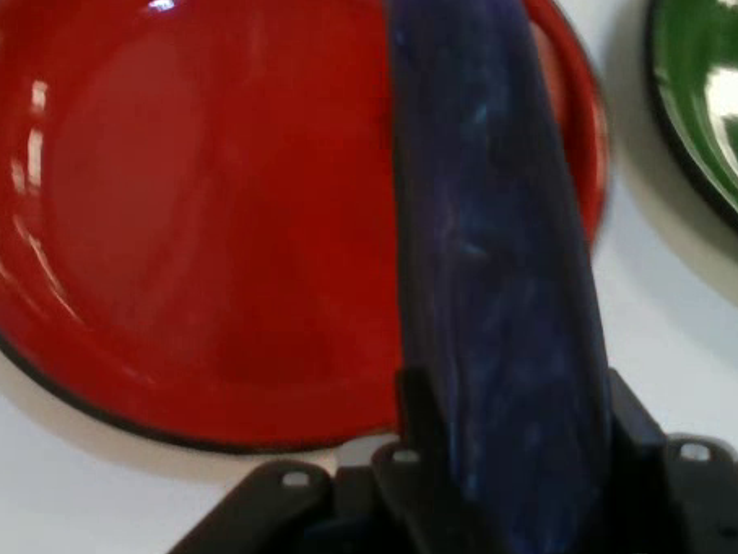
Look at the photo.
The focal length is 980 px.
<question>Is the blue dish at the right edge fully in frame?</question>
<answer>That dish is green, and it's cut off.</answer>
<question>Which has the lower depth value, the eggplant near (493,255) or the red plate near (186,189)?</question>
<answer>The closer one is the eggplant.</answer>
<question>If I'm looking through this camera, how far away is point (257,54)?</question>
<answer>It's roughly 396 millimeters from the lens.</answer>
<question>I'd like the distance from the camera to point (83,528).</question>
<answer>Estimated at 327 millimeters.</answer>
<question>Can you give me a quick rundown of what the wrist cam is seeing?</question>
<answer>A black gripper is holding a long, dark, glossy object that looks like an eggplant over some shiny dishware. The dishes sit on a white surface, and one is cut off by the edge of the frame.</answer>
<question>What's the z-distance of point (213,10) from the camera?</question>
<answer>Depth: 399 millimeters.</answer>
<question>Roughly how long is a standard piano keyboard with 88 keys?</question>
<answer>About 1.2 meters</answer>
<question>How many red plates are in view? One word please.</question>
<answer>One</answer>
